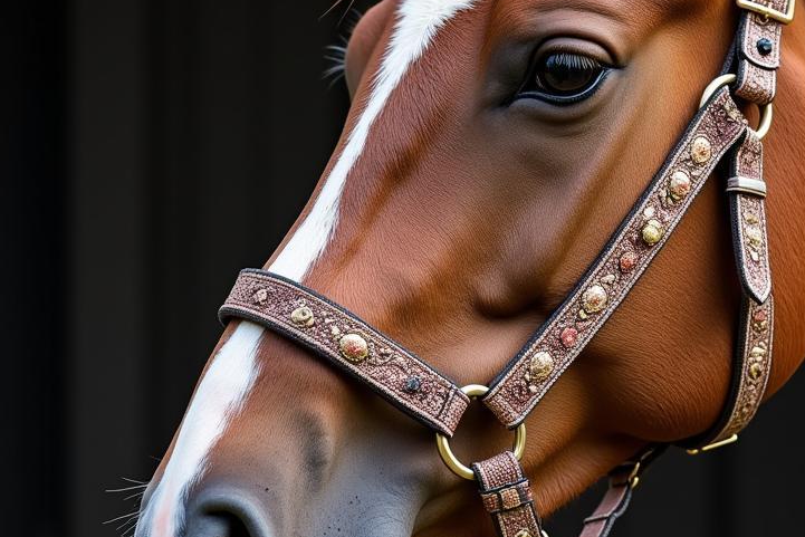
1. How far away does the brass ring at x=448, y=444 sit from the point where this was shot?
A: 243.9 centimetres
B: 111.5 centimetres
B
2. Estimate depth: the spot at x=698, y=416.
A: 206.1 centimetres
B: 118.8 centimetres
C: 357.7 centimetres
B
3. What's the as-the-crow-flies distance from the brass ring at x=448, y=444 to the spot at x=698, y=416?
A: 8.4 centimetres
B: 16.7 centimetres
B
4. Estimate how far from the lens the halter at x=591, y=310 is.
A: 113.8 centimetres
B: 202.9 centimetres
A
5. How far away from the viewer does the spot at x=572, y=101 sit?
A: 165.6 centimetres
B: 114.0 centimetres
B
